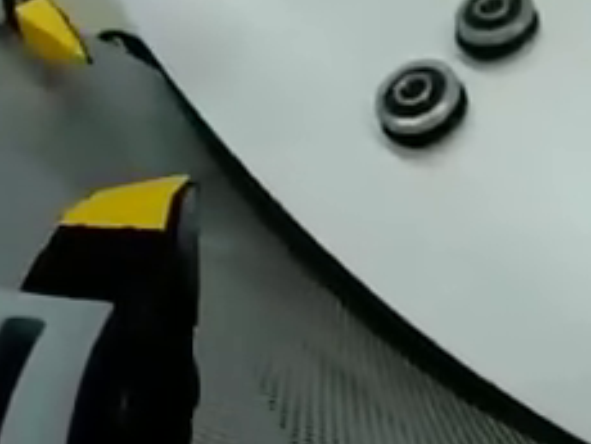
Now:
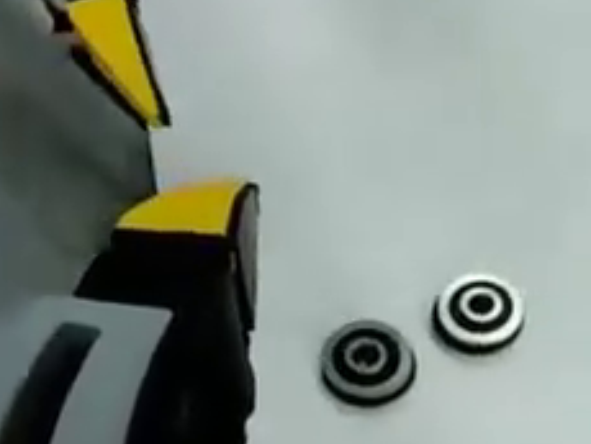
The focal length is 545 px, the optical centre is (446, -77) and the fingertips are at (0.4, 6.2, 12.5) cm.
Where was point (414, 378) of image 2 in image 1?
[464, 100]
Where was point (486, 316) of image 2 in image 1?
[498, 13]
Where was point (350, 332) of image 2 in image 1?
[395, 78]
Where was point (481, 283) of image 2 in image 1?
out of view
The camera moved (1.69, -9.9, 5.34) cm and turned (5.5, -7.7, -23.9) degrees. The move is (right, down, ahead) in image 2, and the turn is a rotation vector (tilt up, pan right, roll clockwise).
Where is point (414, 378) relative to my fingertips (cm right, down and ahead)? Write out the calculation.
In image 1: (464, 100)
Lens distortion: too large to triangulate
Estimated depth: about 18.7 cm
Right of the camera: about -1.5 cm
Down from the camera: about 21.1 cm
Offset = (right, down, depth) - fingertips = (-1.5, 21.1, 18.7) - (0.4, 6.2, 12.5) = (-1.9, 14.9, 6.2) cm
Would the fingertips close on that exact spot? no
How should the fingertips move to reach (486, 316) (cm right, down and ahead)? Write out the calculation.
In image 1: (498, 13)
Lens distortion: too large to triangulate
Estimated depth: about 20.4 cm
Right of the camera: about 1.9 cm
Down from the camera: about 18.2 cm
Offset = (right, down, depth) - fingertips = (1.9, 18.2, 20.4) - (0.4, 6.2, 12.5) = (1.5, 12.0, 7.9) cm
Would the fingertips close on that exact spot? no
